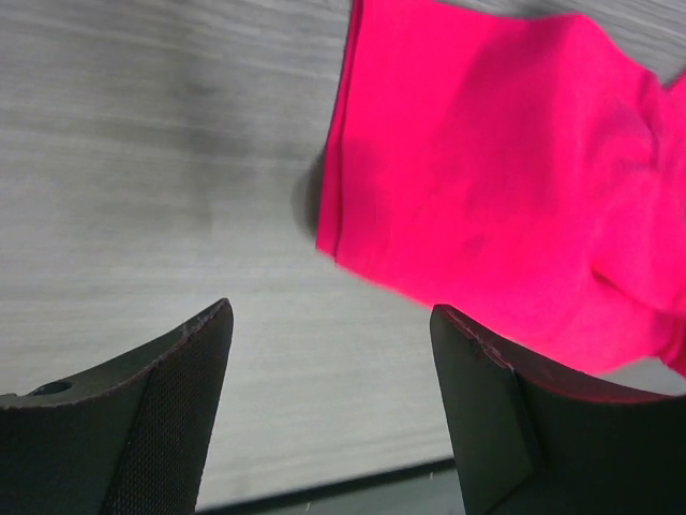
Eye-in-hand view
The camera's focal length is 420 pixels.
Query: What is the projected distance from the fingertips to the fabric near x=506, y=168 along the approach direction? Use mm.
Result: The fabric near x=506, y=168 is 81 mm ahead.
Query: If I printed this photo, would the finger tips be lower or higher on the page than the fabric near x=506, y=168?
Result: In the photo, the finger tips appear lower than the fabric near x=506, y=168.
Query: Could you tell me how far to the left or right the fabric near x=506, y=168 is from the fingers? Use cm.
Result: My estimate is 8.3 cm to the right.
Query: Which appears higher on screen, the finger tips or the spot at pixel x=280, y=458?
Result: In the image, the finger tips appear higher than the spot at pixel x=280, y=458.
